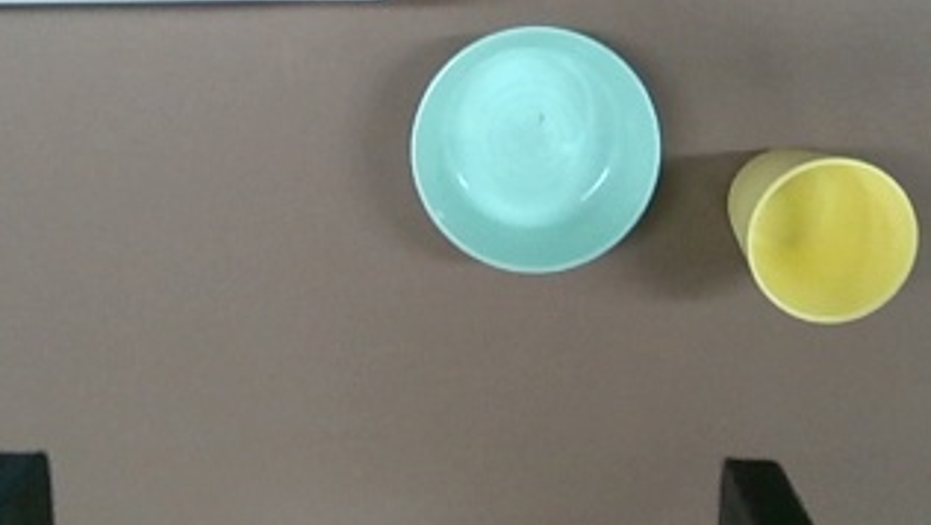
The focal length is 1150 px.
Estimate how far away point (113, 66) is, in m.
0.590
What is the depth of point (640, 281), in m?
0.607
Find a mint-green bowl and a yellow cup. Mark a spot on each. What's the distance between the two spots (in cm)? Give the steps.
Mint-green bowl: at (537, 148), depth ≈ 59.8 cm
Yellow cup: at (823, 228), depth ≈ 57.4 cm
Offset across the image ≈ 14.8 cm
Depth offset = 59.8 - 57.4 = 2.4 cm
Total distance = √(offset across the image² + depth offset²) = √(14.8² + 2.4²) = 15.0 cm
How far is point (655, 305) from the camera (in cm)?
60.9
